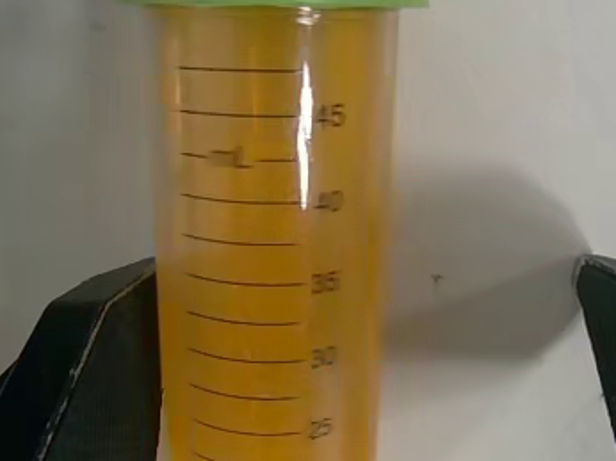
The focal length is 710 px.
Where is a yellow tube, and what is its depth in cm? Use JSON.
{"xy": [273, 93], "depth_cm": 7.3}
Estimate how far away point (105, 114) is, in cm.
9.8
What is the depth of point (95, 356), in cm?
7.2
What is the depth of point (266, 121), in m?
0.073
